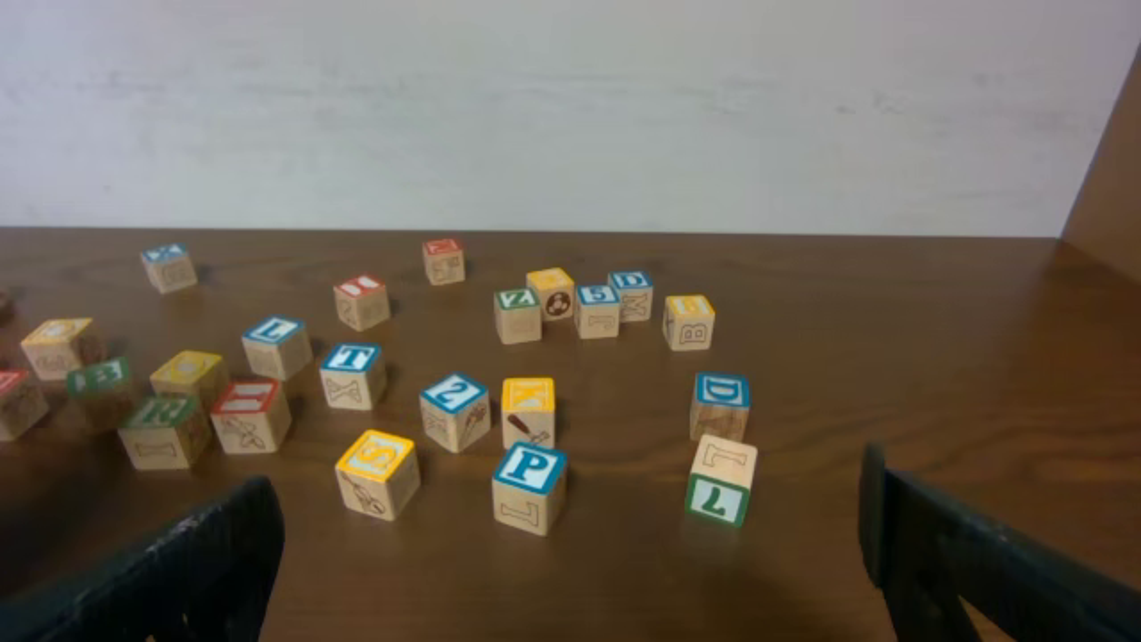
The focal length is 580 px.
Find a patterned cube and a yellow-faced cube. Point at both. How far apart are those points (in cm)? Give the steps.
Patterned cube: at (453, 402), depth ≈ 33.3 cm
Yellow-faced cube: at (687, 320), depth ≈ 42.7 cm
Gap in the image plane ≈ 16.1 cm
Depth gap = 42.7 - 33.3 = 9.4 cm
Total distance = sqrt(gap in the image plane^2 + depth gap^2) = sqrt(16.1^2 + 9.4^2) = 18.6 cm
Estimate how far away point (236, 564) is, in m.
0.08
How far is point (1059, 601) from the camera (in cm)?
6.0
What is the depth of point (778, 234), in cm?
64.0
